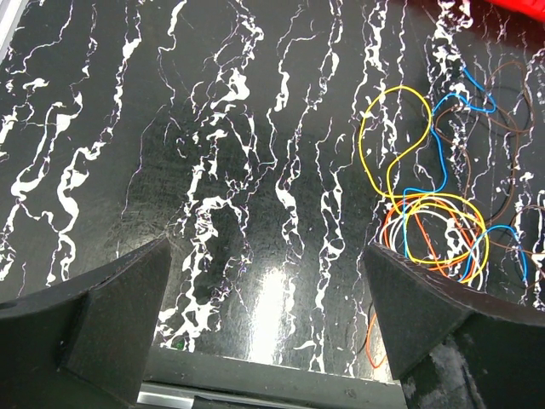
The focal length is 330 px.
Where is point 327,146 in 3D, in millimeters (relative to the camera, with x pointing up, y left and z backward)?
(72, -64, -394)

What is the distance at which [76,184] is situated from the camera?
0.330 m

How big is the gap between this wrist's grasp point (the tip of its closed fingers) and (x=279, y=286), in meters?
0.216

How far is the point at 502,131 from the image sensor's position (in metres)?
0.453

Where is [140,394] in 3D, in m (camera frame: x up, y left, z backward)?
(-0.176, 0.125, -0.310)

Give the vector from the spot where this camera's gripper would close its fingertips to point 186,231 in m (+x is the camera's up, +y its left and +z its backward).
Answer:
(-0.005, 0.088, -0.195)

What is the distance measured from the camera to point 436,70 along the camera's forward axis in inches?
17.63

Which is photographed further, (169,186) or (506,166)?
(506,166)

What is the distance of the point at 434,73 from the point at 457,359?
0.467 meters

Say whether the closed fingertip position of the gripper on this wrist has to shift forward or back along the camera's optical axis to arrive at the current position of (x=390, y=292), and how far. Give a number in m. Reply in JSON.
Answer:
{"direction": "back", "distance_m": 0.038}

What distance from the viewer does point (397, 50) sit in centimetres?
44.0

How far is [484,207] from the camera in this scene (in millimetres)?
426

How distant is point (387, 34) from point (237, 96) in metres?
0.228

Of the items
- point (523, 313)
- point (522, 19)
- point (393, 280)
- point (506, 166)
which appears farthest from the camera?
point (522, 19)

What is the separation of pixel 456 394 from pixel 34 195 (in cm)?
37.3

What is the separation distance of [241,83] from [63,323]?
0.358m

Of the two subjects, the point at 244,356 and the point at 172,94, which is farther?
the point at 172,94

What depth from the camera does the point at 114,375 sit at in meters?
0.097

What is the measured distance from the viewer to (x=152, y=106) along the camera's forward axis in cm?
35.9

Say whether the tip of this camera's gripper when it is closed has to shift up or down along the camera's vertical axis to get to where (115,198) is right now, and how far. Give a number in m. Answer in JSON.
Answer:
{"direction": "up", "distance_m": 0.028}

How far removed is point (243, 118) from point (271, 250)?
6.03 inches

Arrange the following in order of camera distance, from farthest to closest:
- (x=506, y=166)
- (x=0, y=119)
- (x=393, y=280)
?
(x=506, y=166), (x=0, y=119), (x=393, y=280)

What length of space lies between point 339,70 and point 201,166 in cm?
21.3

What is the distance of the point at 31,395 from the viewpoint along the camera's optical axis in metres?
0.067

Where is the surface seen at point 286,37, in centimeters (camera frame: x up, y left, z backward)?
(21.0, -1.6, -40.8)

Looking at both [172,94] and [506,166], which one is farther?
[506,166]

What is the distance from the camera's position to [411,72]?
17.26 inches
